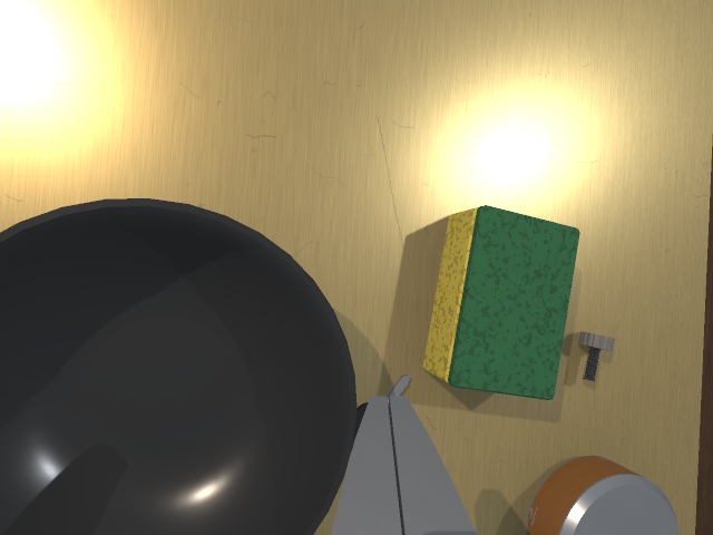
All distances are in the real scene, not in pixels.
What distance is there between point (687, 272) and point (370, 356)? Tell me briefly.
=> Close to 23.4 centimeters.
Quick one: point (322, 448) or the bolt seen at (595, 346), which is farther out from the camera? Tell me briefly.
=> The bolt seen at (595, 346), I'd say.
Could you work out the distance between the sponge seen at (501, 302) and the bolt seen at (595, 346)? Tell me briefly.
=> Looks like 8.6 centimeters.
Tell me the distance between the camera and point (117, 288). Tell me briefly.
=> 20.9 centimeters from the camera.
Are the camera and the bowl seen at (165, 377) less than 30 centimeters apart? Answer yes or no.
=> yes
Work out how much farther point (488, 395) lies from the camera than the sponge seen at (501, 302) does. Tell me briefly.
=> Something like 4.1 centimeters.
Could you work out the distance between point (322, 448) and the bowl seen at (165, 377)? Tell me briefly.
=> ~8.5 centimeters
